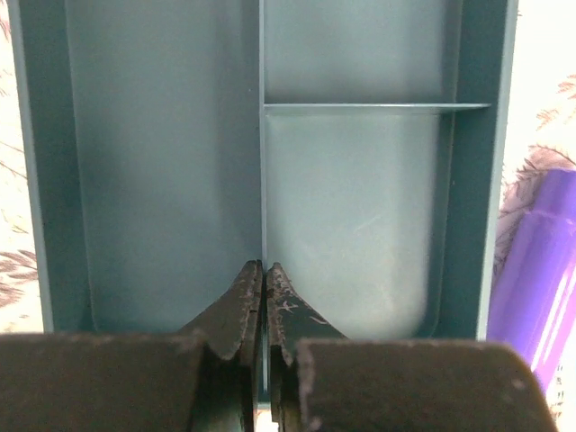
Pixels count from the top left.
What's the range from the camera to the spot at column 494, row 384?
a) 3.2 centimeters
b) 2.1 centimeters
-> a)
which one closer to camera, the spot at column 274, row 269 or the spot at column 543, row 37?
a) the spot at column 543, row 37
b) the spot at column 274, row 269
-> b)
Between the spot at column 330, row 275 and the spot at column 494, row 384, how far is it?
a) 18.2 centimeters
b) 26.3 centimeters
c) 12.7 centimeters
d) 8.8 centimeters
-> c)
Can you tell how far the spot at column 517, row 336 is from the camera?
a) 17.1 centimeters
b) 11.3 centimeters
-> a)
